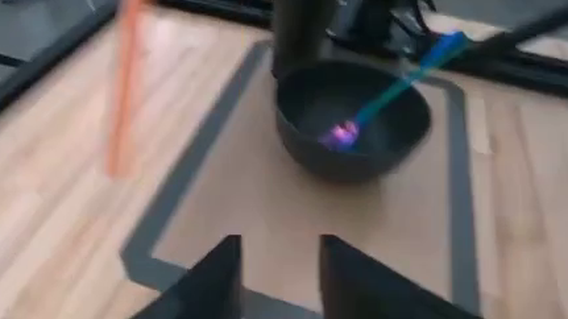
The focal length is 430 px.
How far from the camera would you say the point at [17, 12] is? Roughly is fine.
roughly 2359 millimetres
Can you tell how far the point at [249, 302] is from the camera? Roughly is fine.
roughly 328 millimetres
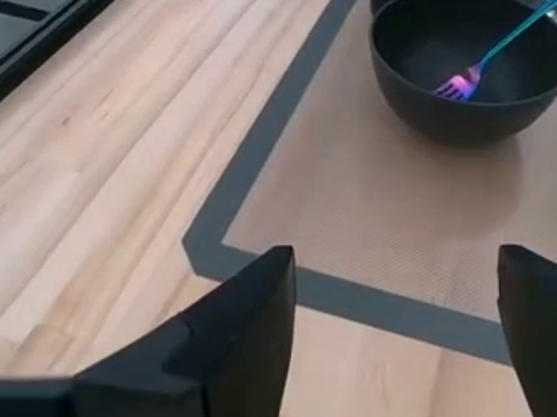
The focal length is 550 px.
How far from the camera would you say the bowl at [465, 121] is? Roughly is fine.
roughly 357 millimetres
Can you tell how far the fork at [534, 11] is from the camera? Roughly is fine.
roughly 404 millimetres
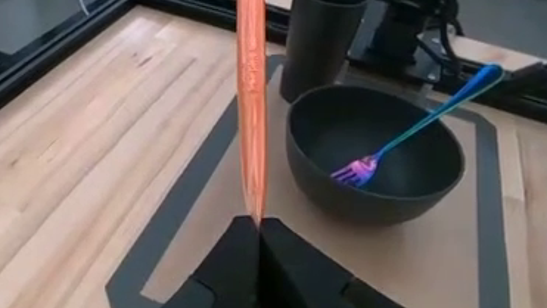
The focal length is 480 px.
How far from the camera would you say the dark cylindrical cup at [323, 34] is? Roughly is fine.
roughly 490 millimetres
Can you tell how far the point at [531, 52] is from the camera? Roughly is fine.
roughly 2857 millimetres
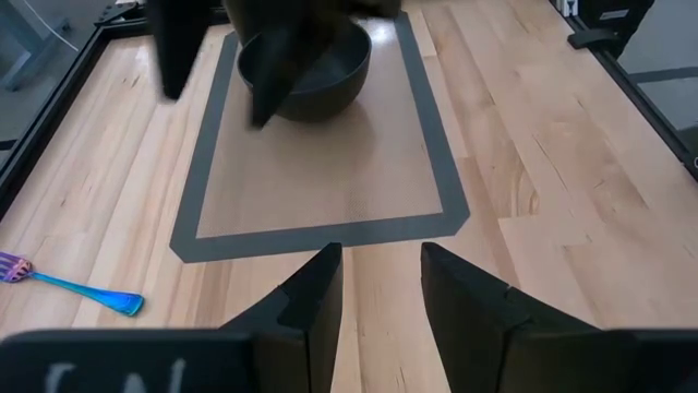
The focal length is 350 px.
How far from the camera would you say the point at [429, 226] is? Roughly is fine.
roughly 334 millimetres
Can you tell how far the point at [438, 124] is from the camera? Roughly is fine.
roughly 410 millimetres
